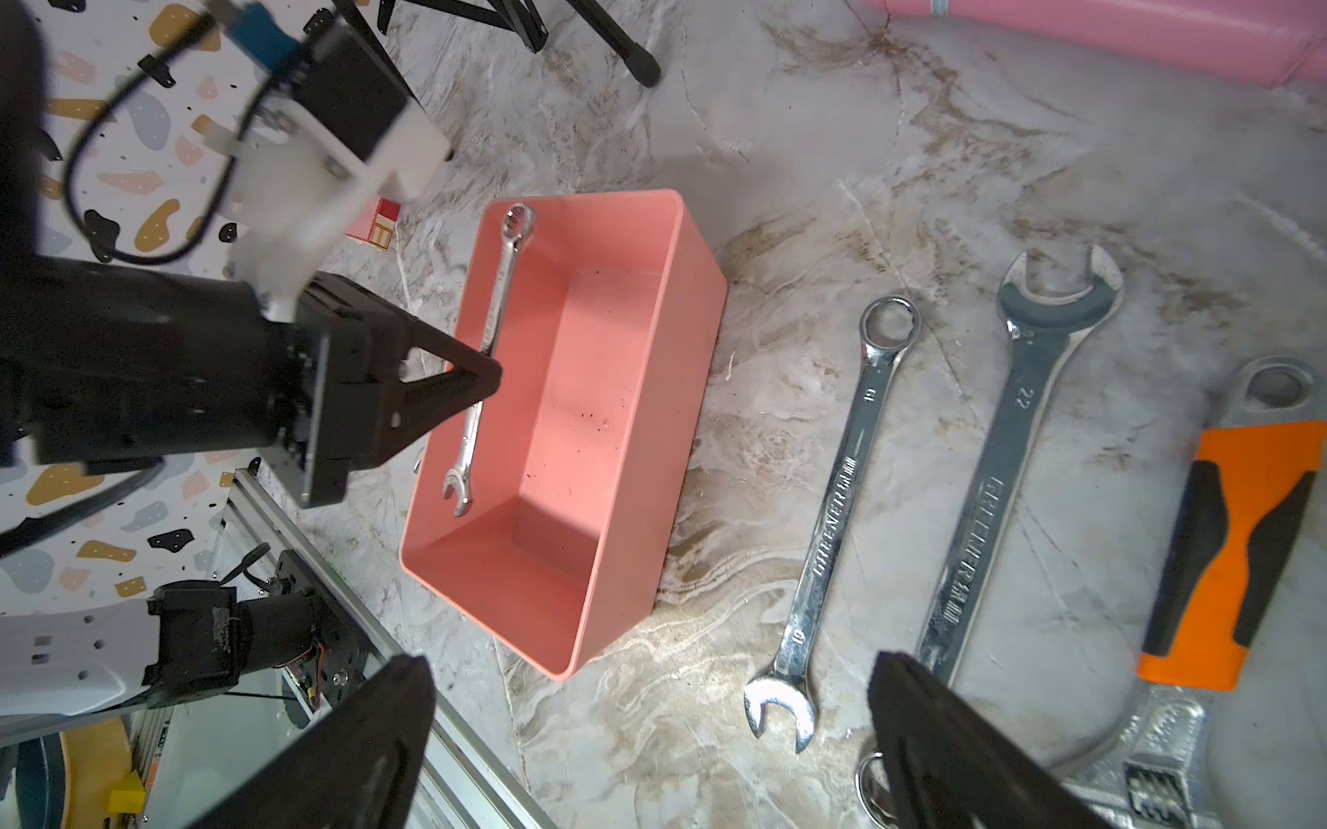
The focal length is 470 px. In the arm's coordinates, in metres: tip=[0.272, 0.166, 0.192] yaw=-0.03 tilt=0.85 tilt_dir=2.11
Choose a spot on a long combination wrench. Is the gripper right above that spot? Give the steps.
Long combination wrench: pixel (1048, 323)
Going straight down, the gripper lands at: (835, 585)
Gap right in the image ≈ 0.101 m
Gap up in the image ≈ 0.112 m
Image right, in the arm's axes = (cos(yaw), sin(yaw)) = (cos(-0.03), sin(-0.03)) = (1.000, -0.030)
Image up, in the arm's axes = (-sin(yaw), cos(yaw)) = (0.030, 1.000)
Move = gap right × image right + gap up × image up = 0.101 × (1.000, -0.030) + 0.112 × (0.030, 1.000) = (0.104, 0.109) m
Target = tip + move = (0.272, 0.166) + (0.104, 0.109) = (0.376, 0.275) m
Distance to move = √(0.104² + 0.109²) = 0.151 m
Lined up (within 0.02 m)? 0.151 ≥ 0.02, so no
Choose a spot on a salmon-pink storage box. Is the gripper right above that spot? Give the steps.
Salmon-pink storage box: pixel (546, 565)
Going straight down, the gripper lands at: (835, 585)
Gap right in the image ≈ -0.200 m
Gap up in the image ≈ 0.001 m
Image right, in the arm's axes = (cos(yaw), sin(yaw)) = (cos(-0.03), sin(-0.03)) = (1.000, -0.030)
Image up, in the arm's axes = (-sin(yaw), cos(yaw)) = (0.030, 1.000)
Move = gap right × image right + gap up × image up = -0.200 × (1.000, -0.030) + 0.001 × (0.030, 1.000) = (-0.200, 0.007) m
Target = tip + move = (0.272, 0.166) + (-0.200, 0.007) = (0.072, 0.173) m
Distance to move = √((-0.200)² + 0.007²) = 0.200 m
Lined up (within 0.02 m)? 0.200 ≥ 0.02, so no
